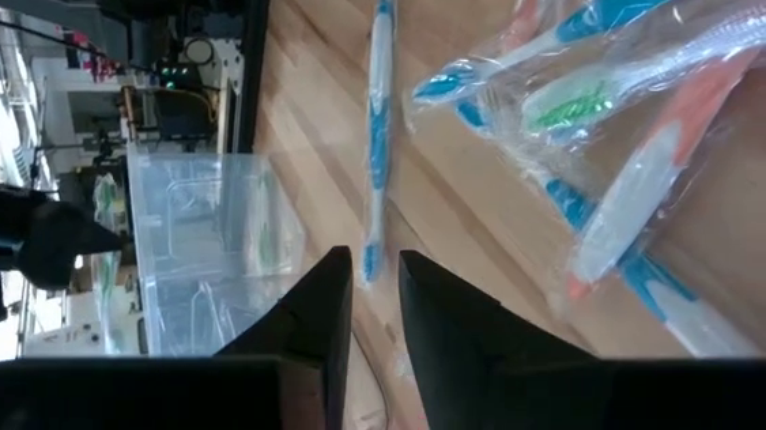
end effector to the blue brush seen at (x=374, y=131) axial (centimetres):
17.9
